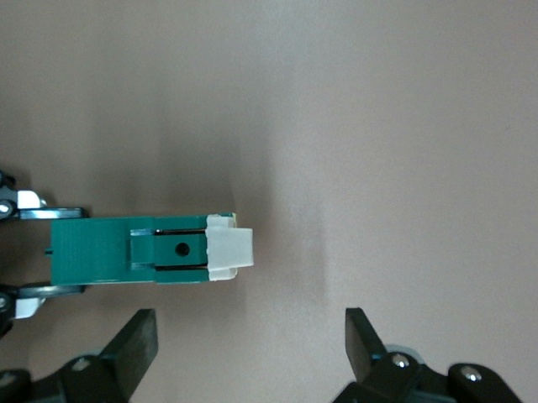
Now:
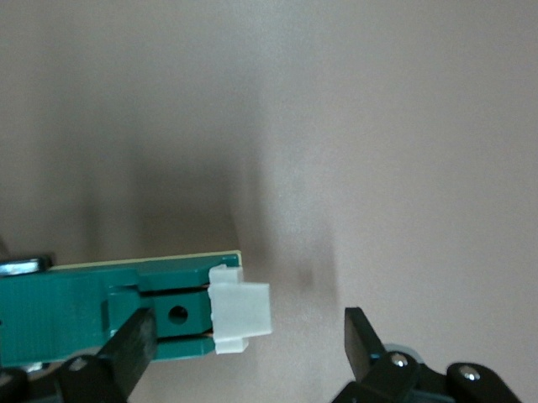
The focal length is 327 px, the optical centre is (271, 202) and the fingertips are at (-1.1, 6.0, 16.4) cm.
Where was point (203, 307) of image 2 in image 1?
[201, 245]
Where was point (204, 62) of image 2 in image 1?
[215, 62]
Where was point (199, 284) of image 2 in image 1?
[199, 227]
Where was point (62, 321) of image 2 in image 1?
[97, 254]
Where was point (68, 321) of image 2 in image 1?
[101, 254]
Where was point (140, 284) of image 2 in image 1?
[155, 226]
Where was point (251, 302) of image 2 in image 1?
[237, 241]
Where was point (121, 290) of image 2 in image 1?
[140, 231]
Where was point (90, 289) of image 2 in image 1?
[118, 230]
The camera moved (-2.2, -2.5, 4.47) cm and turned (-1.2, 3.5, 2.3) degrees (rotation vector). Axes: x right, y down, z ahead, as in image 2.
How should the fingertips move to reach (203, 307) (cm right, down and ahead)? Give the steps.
Same point in image 1: (201, 245)
Lens distortion: small
Without the rotation = (201, 245) rotated by (1.2, -3.5, -2.3) degrees = (182, 242)
Parallax in y = 242 - 307 = -65 px
Pixels from centre = 242 - 202 = 40 px
Depth = (focal length · move down - pixels from centre · move ahead) / parallax = (327 · (-2.5) - 40 · 4.47) / (-65) = (-817.5 - 178.8) / (-65) = -996.3 / (-65) = 15.3 cm
Right of the camera = (x - centre x) · depth / focal length = (203 - 271) · 15.3 / 327 = -3.2 cm
Down from the camera = (y - centre y) · depth / focal length = (307 - 202) · 15.3 / 327 = 4.9 cm
From the fingertips = (right, down, depth) - fingertips = (-3.2, 4.9, 15.3) - (-1.1, 6.0, 16.4) = (-2.1, -1.1, -1.1) cm
Between the fingers? maybe
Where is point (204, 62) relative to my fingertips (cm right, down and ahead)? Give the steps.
Same point in image 1: (215, 62)
Lens distortion: small, but the point shifts too little to triangulate reliably
Estimated depth ≈ 20.1 cm
Right of the camera = (x - centre x) · depth / focal length = (204 - 271) · 20.1 / 327 = -4.1 cm
Down from the camera = (y - centre y) · depth / focal length = (62 - 202) · 20.1 / 327 = -8.6 cm
From the fingertips = (right, down, depth) - fingertips = (-4.1, -8.6, 20.1) - (-1.1, 6.0, 16.4) = (-3.0, -14.6, 3.7) cm
Between the fingers? no
